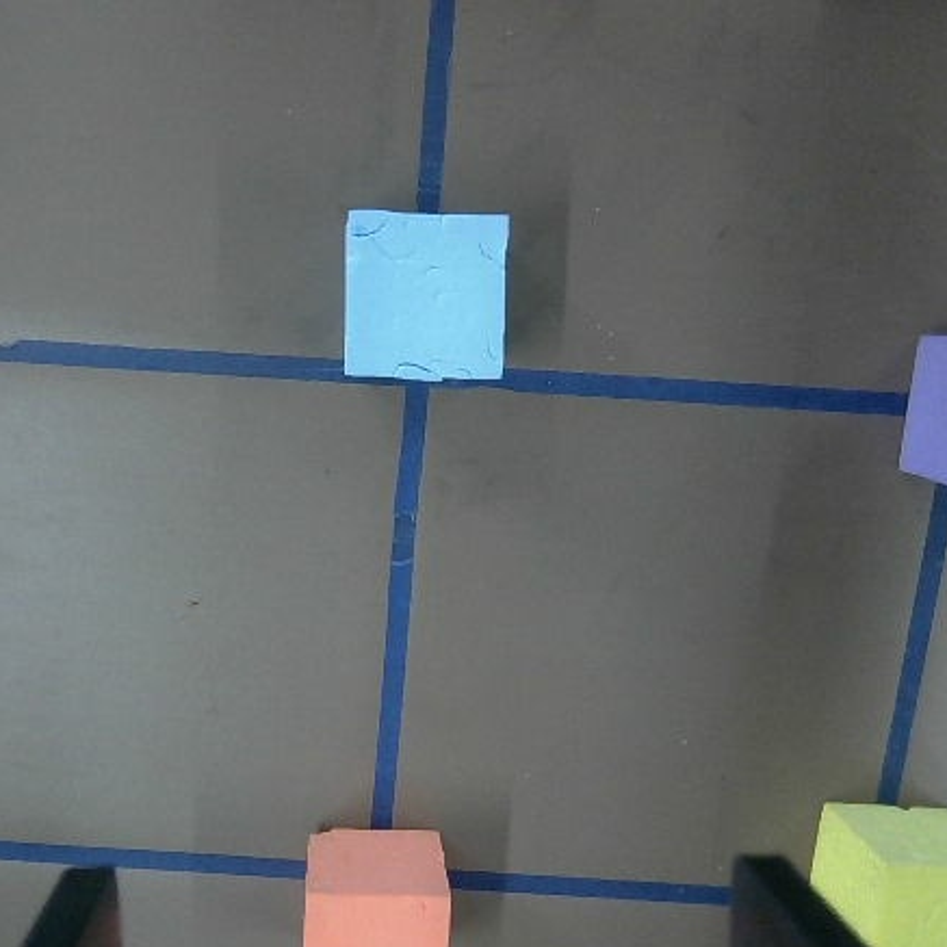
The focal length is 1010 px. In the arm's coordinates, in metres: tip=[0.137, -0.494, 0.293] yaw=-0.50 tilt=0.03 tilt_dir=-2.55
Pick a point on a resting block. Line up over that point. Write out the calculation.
Resting block: pixel (375, 932)
Where the gripper would land: (380, 559)
Error right in the image ~ -0.006 m
Error up in the image ~ -0.149 m
Image right, in the arm's axes = (cos(yaw), sin(yaw)) = (cos(-0.50), sin(-0.50)) = (0.878, -0.479)
Image up, in the arm's axes = (-sin(yaw), cos(yaw)) = (0.479, 0.878)
Move = error right * image right + error up * image up = -0.006 * (0.878, -0.479) + (-0.149) * (0.479, 0.878) = (-0.077, -0.128) m
New position = tip + move = (0.137, -0.494) + (-0.077, -0.128) = (0.060, -0.622) m
Length of the move = sqrt((-0.077)**2 + (-0.128)**2) = 0.149 m
Already lined up (within 0.02 m)? 0.149 >= 0.02, so no
